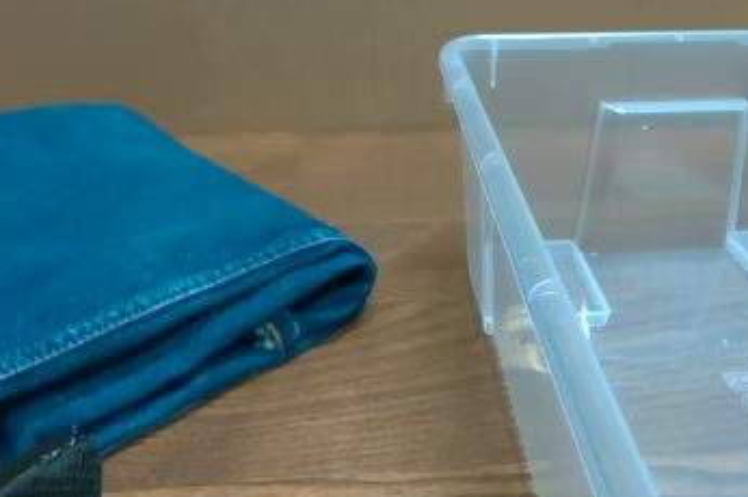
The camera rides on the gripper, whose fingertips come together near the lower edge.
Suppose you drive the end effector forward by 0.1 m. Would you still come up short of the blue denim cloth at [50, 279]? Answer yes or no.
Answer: Yes.
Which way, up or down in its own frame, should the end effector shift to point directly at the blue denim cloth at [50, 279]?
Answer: It's down.
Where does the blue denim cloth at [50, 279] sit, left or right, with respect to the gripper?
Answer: My answer: left.
